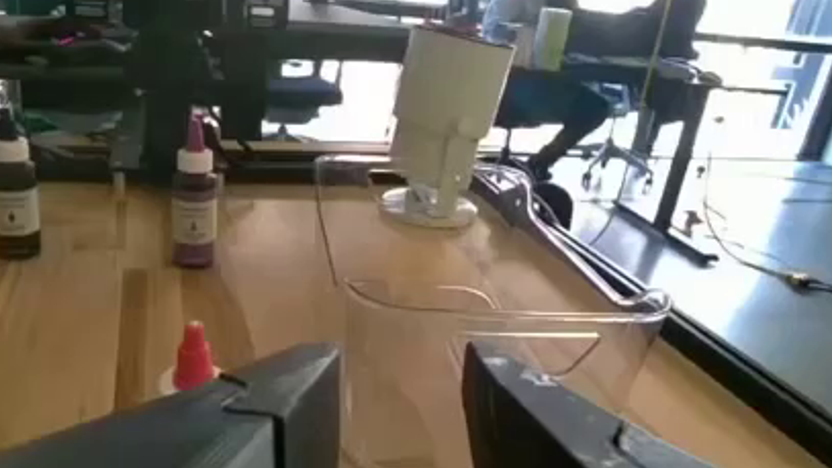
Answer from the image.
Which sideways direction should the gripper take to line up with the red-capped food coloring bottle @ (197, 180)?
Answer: left
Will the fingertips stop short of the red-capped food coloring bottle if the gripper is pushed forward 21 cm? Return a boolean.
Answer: true
